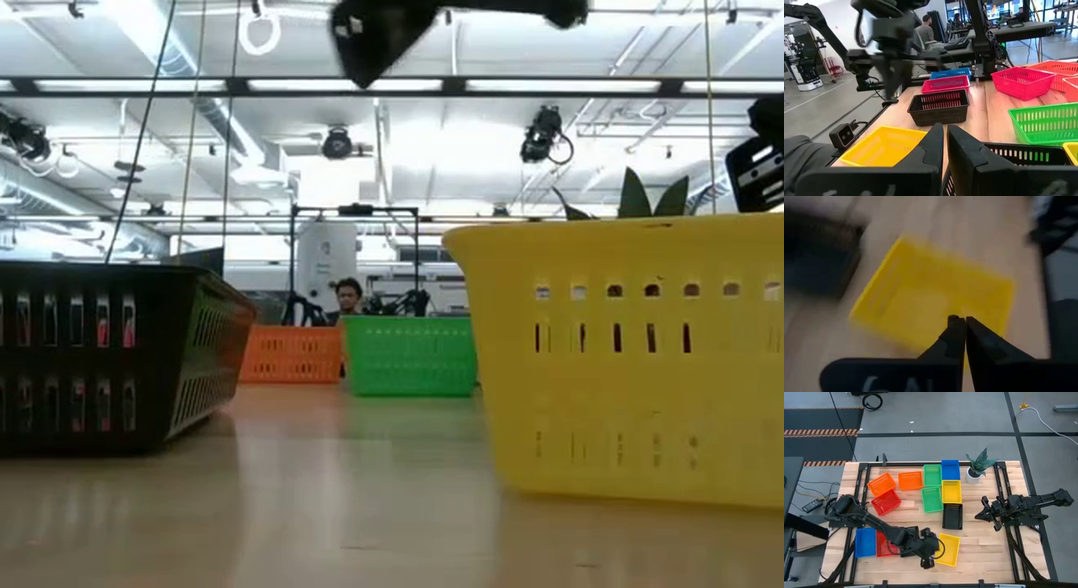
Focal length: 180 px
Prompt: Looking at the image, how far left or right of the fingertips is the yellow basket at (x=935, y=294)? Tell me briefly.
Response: That's 3.5 cm to the left.

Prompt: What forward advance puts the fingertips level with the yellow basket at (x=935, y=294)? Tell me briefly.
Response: It's 14.6 cm.

